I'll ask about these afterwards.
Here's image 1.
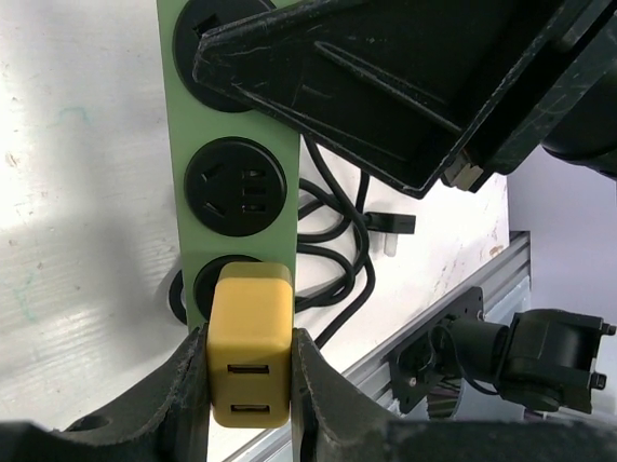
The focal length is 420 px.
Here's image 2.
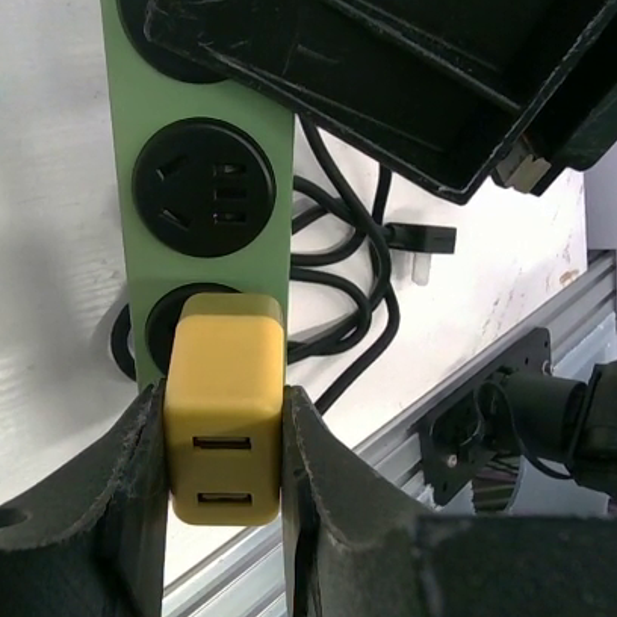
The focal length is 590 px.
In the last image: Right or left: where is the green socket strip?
left

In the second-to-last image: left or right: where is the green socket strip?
left

